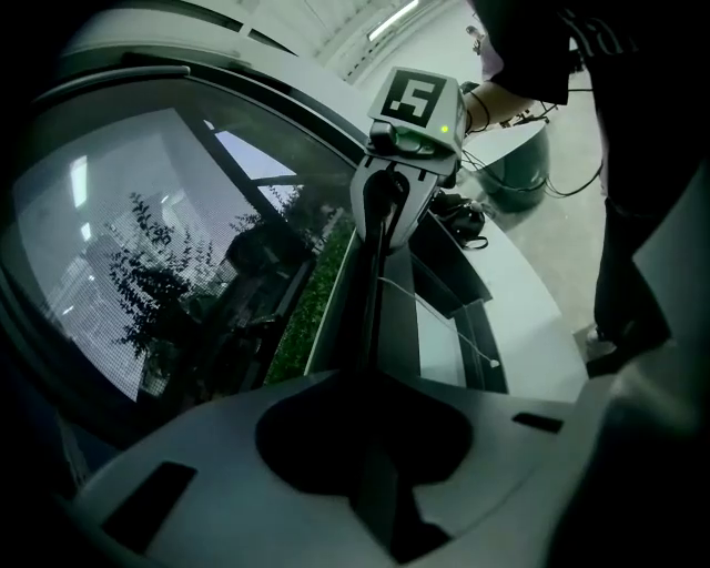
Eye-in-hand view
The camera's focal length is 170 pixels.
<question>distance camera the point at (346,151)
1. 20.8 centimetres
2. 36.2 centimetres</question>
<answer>2</answer>
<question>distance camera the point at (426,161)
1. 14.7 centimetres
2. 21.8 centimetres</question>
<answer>1</answer>
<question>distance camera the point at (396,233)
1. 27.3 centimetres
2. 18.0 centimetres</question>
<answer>2</answer>
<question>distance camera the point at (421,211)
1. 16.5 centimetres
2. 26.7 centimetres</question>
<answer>1</answer>
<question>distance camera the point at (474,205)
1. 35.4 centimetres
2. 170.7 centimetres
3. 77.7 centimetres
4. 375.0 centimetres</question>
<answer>3</answer>
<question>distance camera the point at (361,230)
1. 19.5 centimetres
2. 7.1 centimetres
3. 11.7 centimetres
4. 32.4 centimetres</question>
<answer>1</answer>
